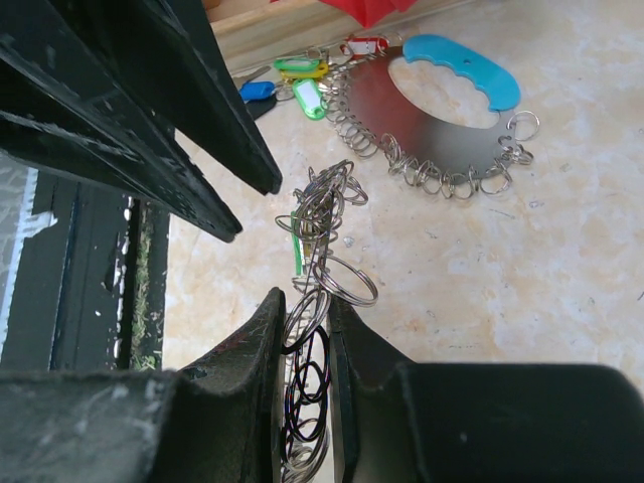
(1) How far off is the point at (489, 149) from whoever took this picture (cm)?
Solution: 31.6 centimeters
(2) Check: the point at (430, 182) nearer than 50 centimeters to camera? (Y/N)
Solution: Y
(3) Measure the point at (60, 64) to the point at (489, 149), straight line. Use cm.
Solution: 30.3 centimeters
